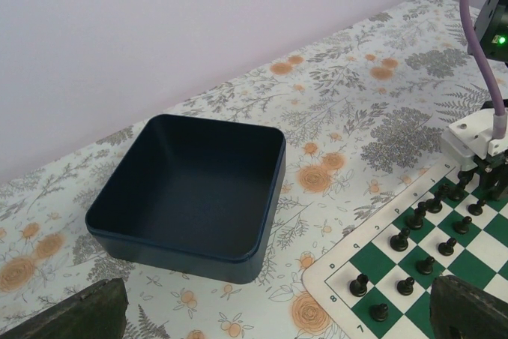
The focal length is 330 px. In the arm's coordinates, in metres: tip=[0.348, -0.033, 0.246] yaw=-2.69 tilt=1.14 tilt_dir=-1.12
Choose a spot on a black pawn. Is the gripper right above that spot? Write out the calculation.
Black pawn: at (400, 239)
Going straight down, the gripper lands: below the image
Error right in the image ≈ 0.134 m
Error up in the image ≈ 0.145 m
Image right, in the arm's axes = (cos(yaw), sin(yaw)) = (cos(-2.69), sin(-2.69)) = (-0.900, -0.436)
Image up, in the arm's axes = (-sin(yaw), cos(yaw)) = (0.436, -0.900)
Move = error right × image right + error up × image up = 0.134 × (-0.900, -0.436) + 0.145 × (0.436, -0.900) = (-0.057, -0.189) m
Goal = tip + move = (0.348, -0.033) + (-0.057, -0.189) = (0.291, -0.222) m
Distance to move = √((-0.057)² + (-0.189)²) = 0.197 m
Lined up (within 0.02 m)? 0.197 ≥ 0.02, so no
